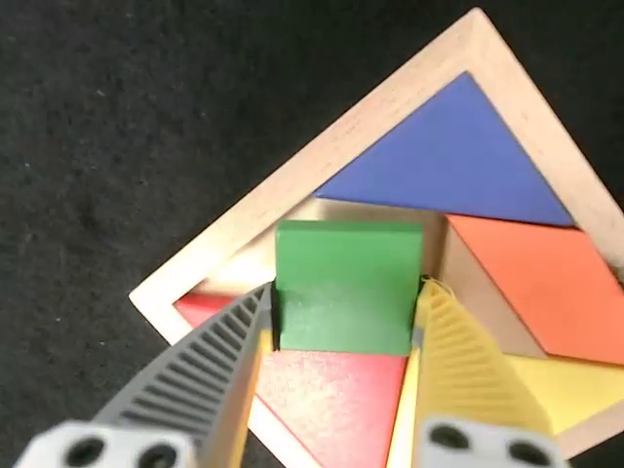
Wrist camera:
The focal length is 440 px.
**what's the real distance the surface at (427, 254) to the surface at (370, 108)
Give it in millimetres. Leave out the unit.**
46

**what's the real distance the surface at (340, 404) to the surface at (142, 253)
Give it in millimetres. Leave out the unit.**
81

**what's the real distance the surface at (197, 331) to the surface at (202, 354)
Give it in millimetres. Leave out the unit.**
7

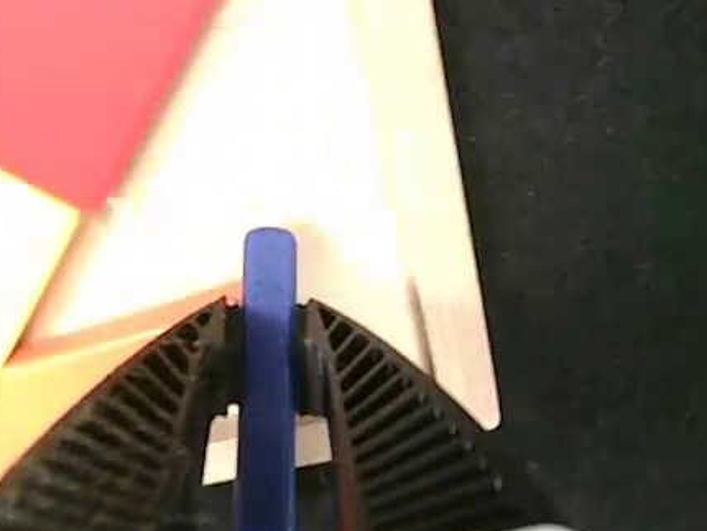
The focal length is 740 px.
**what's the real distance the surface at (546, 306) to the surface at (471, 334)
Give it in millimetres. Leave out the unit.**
15

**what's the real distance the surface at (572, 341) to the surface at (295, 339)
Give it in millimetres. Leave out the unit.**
59

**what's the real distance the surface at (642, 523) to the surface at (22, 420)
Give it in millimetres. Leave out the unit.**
136

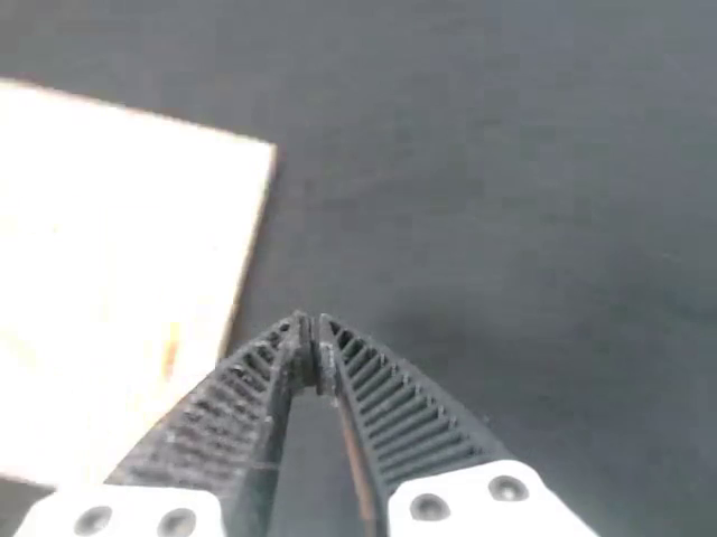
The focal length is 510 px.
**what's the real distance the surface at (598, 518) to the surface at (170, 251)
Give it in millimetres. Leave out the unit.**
166

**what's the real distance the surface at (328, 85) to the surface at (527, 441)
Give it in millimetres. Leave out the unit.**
149

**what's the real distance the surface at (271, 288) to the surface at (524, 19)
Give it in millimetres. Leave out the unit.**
158

